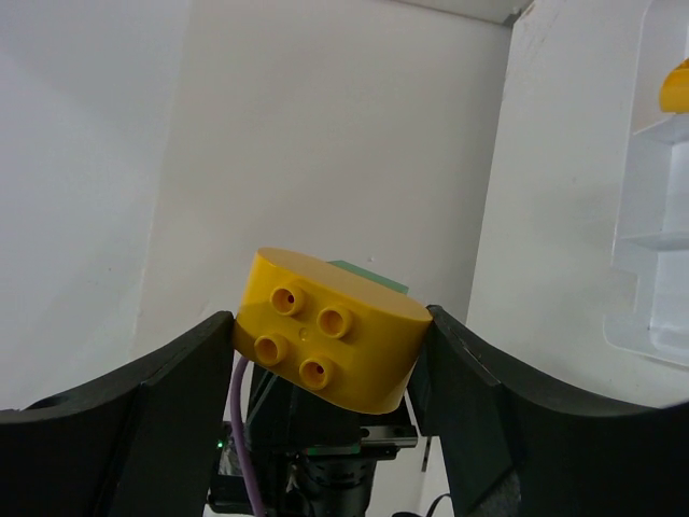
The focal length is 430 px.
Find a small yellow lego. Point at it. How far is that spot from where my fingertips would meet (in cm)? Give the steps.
Where the fingertips would meet: pixel (331, 316), depth ≈ 14.9 cm
Small yellow lego: pixel (328, 329), depth ≈ 11.5 cm
Ahead = object depth - fingertip depth = 11.5 - 14.9 = -3.4 cm
Right of the fingertips ≈ 0.0 cm
Down from the fingertips ≈ -0.1 cm
Total distance = √(ahead² + right² + down²) = √((-3.4)² + 0.0² + (-0.1)²) = 3.4 cm
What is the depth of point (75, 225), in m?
0.738
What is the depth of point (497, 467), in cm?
7.4
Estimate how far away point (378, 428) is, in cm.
24.0
